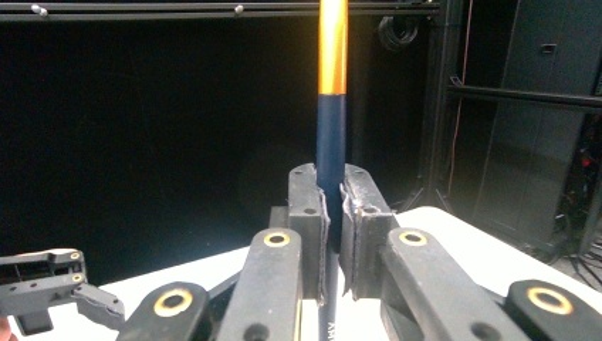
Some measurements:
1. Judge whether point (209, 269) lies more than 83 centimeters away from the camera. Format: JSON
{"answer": false}
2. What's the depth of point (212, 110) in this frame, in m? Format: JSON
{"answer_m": 0.927}
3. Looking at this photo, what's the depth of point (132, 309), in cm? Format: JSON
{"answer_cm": 32.3}
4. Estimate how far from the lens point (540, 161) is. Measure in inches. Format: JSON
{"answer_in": 47.0}
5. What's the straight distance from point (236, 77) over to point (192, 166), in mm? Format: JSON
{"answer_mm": 305}
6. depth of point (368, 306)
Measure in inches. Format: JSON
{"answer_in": 12.4}
